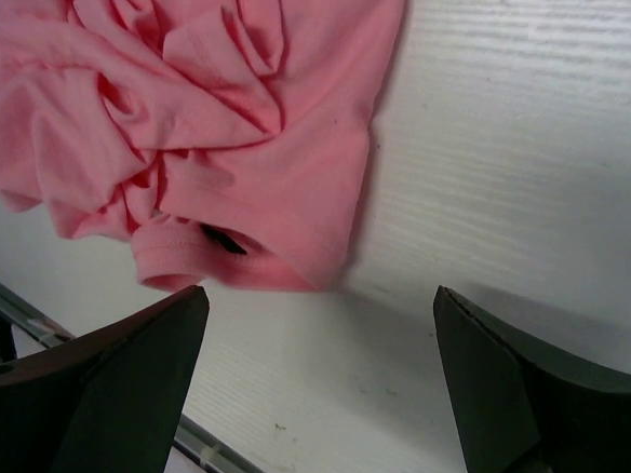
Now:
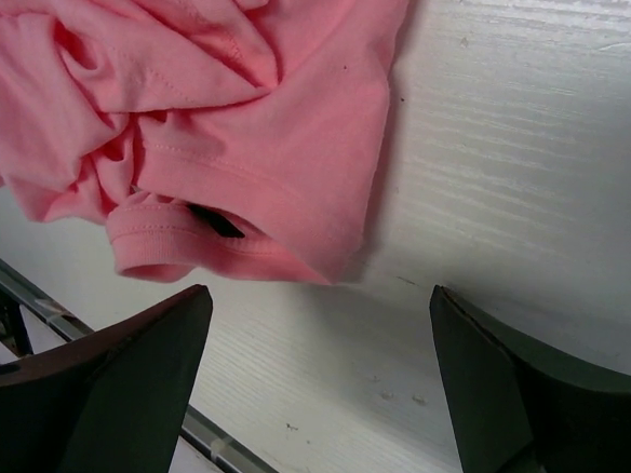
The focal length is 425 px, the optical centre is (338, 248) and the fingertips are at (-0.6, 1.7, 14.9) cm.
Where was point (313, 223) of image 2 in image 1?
[307, 242]
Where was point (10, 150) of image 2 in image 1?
[52, 177]
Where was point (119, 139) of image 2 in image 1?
[147, 171]
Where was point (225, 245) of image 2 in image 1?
[230, 260]
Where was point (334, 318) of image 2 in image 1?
[319, 323]
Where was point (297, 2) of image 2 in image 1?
[299, 72]
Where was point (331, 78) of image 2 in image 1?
[323, 128]
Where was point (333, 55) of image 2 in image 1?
[326, 111]
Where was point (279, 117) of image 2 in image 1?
[280, 157]
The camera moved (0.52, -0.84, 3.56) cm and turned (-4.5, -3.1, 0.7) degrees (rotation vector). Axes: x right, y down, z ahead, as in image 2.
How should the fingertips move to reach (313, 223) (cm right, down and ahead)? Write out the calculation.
Match in image 1: (307, 242)
Lens distortion: small
With the camera's turn undone = (307, 242) rotated by (4.5, 3.1, -0.7) degrees = (330, 209)
Disparity in x = 330 - 313 = 17 px
Pixels from centre = 330 - 338 = -8 px
Depth = (focal length × move right - pixels from centre × move ahead) / disparity = (425 × 0.52 - (-8) × 3.56) / 17 = (221 - (-28.48)) / 17 = 249.48 / 17 = 14.7 cm
Right of the camera = (x - centre x) × depth / focal length = (313 - 338) × 14.7 / 425 = -0.9 cm
Down from the camera = (y - centre y) × depth / focal length = (223 - 248) × 14.7 / 425 = -0.9 cm
Offset = (right, down, depth) - fingertips = (-0.9, -0.9, 14.7) - (-0.6, 1.7, 14.9) = (-0.3, -2.6, -0.2) cm
Would the fingertips close on that exact spot? no
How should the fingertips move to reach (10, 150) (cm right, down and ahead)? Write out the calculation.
Match in image 1: (52, 177)
Lens distortion: small
With the camera's turn undone = (52, 177) rotated by (4.5, 3.1, -0.7) degrees = (79, 149)
Disparity in x = 79 - 10 = 69 px
Pixels from centre = 79 - 338 = -259 px
Depth = (focal length × move right - pixels from centre × move ahead) / disparity = (425 × 0.52 - (-259) × 3.56) / 69 = (221 - (-922.04)) / 69 = 1143.04 / 69 = 16.6 cm
Right of the camera ≈ -13.1 cm
Down from the camera ≈ -3.9 cm
Offset = (right, down, depth) - fingertips = (-13.1, -3.9, 16.6) - (-0.6, 1.7, 14.9) = (-12.5, -5.6, 1.7) cm
Would the fingertips close on that exact spot? no
